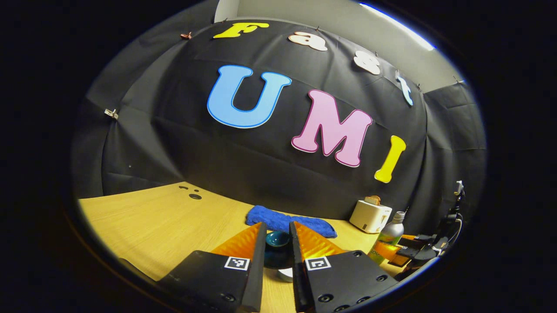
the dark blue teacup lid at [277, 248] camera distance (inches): 4.0
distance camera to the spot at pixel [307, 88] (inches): 21.3
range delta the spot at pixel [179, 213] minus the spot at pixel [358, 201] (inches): -11.5
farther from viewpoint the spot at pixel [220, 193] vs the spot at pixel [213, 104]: spot at pixel [220, 193]
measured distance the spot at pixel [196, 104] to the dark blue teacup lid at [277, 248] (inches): 25.2
